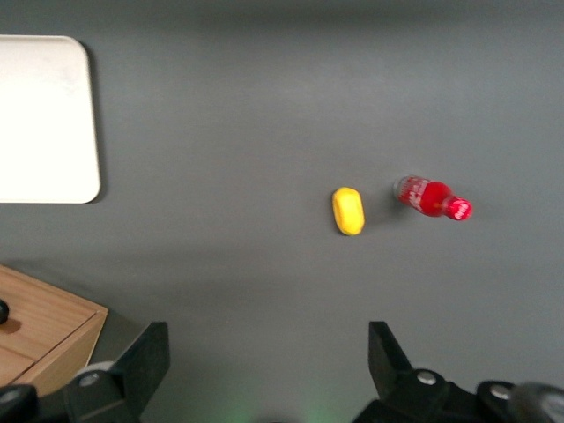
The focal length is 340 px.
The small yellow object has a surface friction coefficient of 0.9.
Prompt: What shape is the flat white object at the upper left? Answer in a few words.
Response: Rectangle with rounded corners

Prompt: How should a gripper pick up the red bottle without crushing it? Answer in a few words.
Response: Grip its sides gently

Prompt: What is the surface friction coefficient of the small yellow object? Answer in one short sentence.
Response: Its surface friction coefficient is 0.9.

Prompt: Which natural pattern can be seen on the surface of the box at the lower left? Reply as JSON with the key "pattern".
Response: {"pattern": "wood grain"}

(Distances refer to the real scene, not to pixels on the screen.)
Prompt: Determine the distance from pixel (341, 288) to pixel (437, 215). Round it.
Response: about 0.24 meters

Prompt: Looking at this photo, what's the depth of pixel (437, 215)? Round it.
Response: about 0.45 meters

